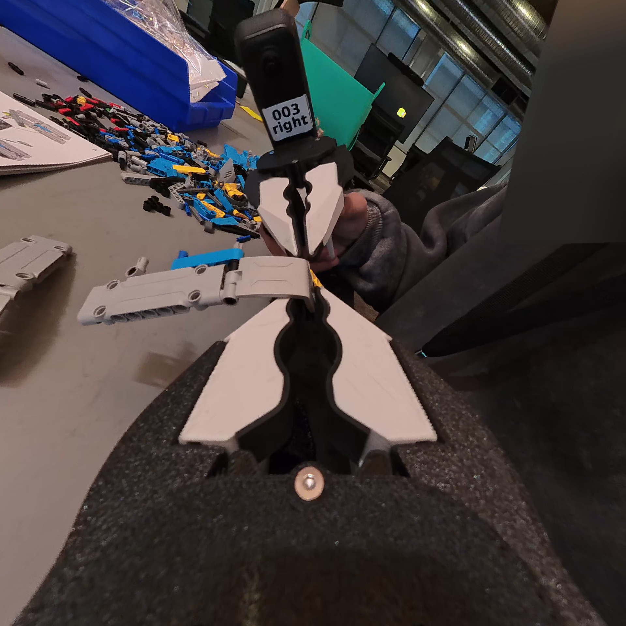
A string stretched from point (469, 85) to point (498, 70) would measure 61.8 centimeters.
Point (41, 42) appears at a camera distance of 38.4 centimeters.
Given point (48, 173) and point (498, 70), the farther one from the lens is point (498, 70).
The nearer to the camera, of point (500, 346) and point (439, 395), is point (439, 395).
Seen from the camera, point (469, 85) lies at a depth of 494.3 centimeters.
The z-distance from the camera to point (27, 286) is 14.8 centimeters.
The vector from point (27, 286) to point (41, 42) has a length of 50.5 centimeters.
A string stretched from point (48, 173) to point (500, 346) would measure 42.6 centimeters.
